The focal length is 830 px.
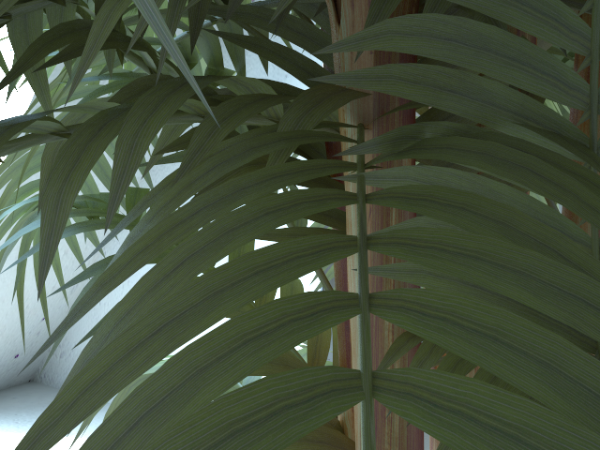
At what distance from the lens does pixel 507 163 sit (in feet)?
0.73

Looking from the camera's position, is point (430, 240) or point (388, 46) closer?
point (430, 240)

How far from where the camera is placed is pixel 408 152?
0.24m

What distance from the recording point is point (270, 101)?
288 millimetres

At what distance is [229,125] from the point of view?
272mm

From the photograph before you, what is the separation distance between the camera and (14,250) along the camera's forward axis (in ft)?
6.47

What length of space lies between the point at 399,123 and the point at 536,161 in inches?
3.5

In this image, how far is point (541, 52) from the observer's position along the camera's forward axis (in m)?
0.24

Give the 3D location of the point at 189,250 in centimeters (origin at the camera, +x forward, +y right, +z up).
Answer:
(21, -3, -1)

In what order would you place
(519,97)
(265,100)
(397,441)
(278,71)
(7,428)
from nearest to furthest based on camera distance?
(519,97), (265,100), (397,441), (278,71), (7,428)

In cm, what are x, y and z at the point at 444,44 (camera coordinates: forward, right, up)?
(23, 4, 5)

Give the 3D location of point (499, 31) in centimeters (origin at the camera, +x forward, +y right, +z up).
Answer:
(23, 6, 5)

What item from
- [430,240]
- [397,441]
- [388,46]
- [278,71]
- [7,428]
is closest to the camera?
[430,240]

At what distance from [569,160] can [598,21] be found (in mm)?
39

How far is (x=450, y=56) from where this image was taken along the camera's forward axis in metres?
0.24

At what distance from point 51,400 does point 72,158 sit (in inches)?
85.5

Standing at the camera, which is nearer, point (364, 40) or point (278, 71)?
point (364, 40)

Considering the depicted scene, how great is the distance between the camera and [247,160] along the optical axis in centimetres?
25

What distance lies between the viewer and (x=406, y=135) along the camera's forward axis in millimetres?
244

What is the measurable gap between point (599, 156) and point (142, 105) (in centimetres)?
15

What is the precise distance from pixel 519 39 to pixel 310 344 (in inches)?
9.0

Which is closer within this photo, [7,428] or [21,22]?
[21,22]

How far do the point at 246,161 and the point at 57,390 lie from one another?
90.1 inches
